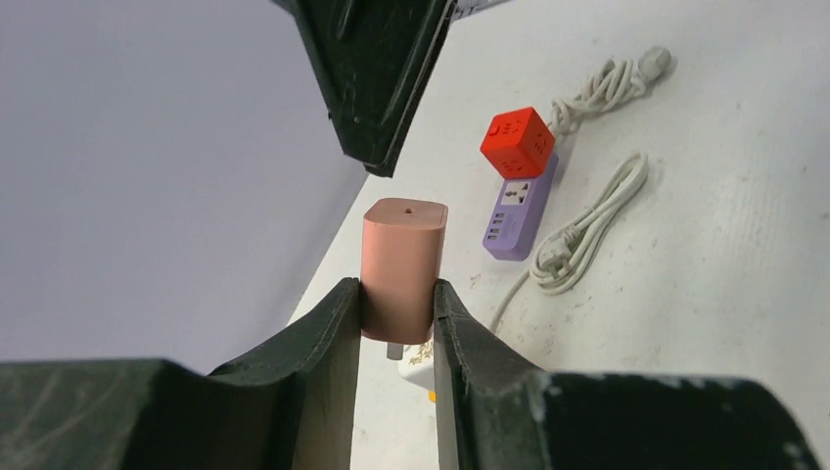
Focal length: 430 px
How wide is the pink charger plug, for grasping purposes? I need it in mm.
Measured across, the pink charger plug comes to 25 mm.
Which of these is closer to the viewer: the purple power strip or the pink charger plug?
Of the purple power strip and the pink charger plug, the shallower in depth is the pink charger plug.
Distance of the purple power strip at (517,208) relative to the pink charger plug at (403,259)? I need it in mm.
The straight-line distance between the pink charger plug and the purple power strip is 408 mm.
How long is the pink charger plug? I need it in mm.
From one end to the other, the pink charger plug is roughly 49 mm.
